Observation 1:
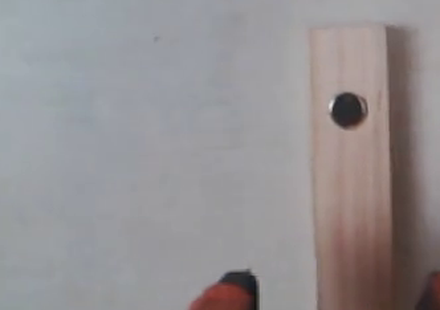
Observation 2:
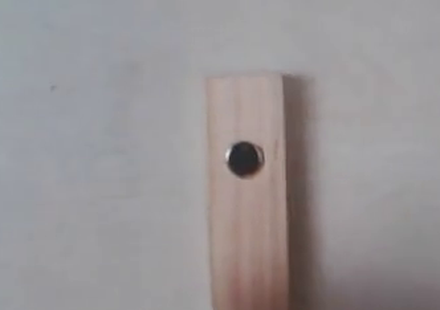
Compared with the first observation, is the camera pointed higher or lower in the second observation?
higher
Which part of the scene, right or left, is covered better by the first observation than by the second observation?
left
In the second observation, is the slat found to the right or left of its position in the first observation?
left
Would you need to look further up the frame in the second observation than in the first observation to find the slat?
no
